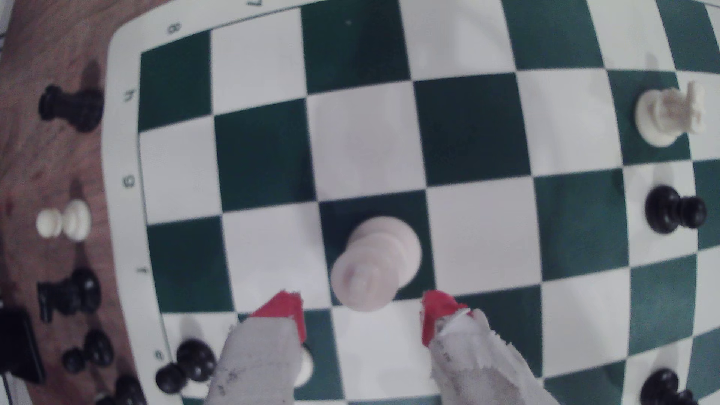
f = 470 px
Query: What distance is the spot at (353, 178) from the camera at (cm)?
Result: The spot at (353, 178) sits about 15.9 centimeters away.
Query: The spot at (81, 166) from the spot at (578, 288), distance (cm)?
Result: Looks like 21.7 centimeters.
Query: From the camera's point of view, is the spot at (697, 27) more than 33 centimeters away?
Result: Nope.
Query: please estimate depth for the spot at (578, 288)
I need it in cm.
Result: Close to 15.2 centimeters.
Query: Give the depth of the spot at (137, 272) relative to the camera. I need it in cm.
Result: Somewhere near 16.9 centimeters.
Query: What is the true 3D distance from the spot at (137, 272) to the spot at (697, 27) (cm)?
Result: Roughly 27.2 centimeters.
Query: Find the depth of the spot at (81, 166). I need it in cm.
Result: Around 17.2 centimeters.
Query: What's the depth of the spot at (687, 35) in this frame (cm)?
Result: Roughly 14.2 centimeters.
